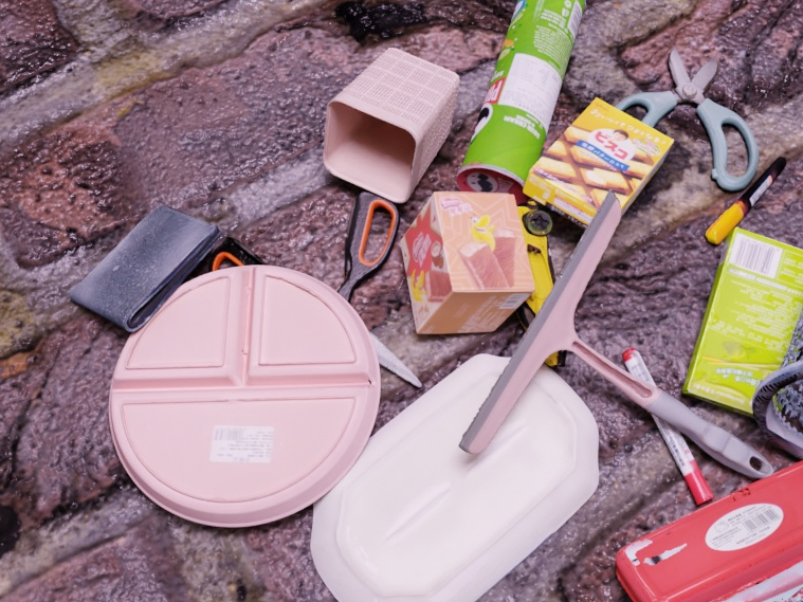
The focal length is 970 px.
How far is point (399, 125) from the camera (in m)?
0.86
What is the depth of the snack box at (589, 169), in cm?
89.3
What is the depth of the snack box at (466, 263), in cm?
84.3
